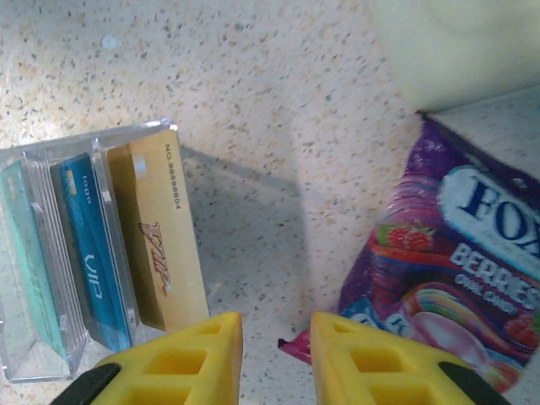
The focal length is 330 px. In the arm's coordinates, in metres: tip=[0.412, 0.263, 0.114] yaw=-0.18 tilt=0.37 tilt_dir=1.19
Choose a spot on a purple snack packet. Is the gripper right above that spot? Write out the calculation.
Purple snack packet: at (447, 262)
Going straight down, the gripper lands at: (261, 249)
Error right in the picture ≈ 0.092 m
Error up in the picture ≈ -0.002 m
Picture right, in the arm's axes = (cos(yaw), sin(yaw)) = (cos(-0.18), sin(-0.18)) = (0.984, -0.179)
Picture up, in the arm's axes = (-sin(yaw), cos(yaw)) = (0.179, 0.984)
Move = error right * picture right + error up * picture up = 0.092 * (0.984, -0.179) + (-0.002) * (0.179, 0.984) = (0.090, -0.018) m
Goal = tip + move = (0.412, 0.263) + (0.090, -0.018) = (0.502, 0.245) m
Length of the move = sqrt(0.090^2 + (-0.018)^2) = 0.092 m
Lined up (within 0.02 m)? 0.092 >= 0.02, so no
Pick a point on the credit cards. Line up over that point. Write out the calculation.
Credit cards: at (85, 254)
Going straight down, the gripper lands at: (261, 249)
Error right in the picture ≈ -0.082 m
Error up in the picture ≈ 0.008 m
Picture right, in the arm's axes = (cos(yaw), sin(yaw)) = (cos(-0.18), sin(-0.18)) = (0.984, -0.179)
Picture up, in the arm's axes = (-sin(yaw), cos(yaw)) = (0.179, 0.984)
Move = error right * picture right + error up * picture up = -0.082 * (0.984, -0.179) + 0.008 * (0.179, 0.984) = (-0.079, 0.023) m
Goal = tip + move = (0.412, 0.263) + (-0.079, 0.023) = (0.333, 0.286) m
Length of the move = sqrt((-0.079)^2 + 0.023^2) = 0.082 m
Already lined up (within 0.02 m)? 0.082 >= 0.02, so no
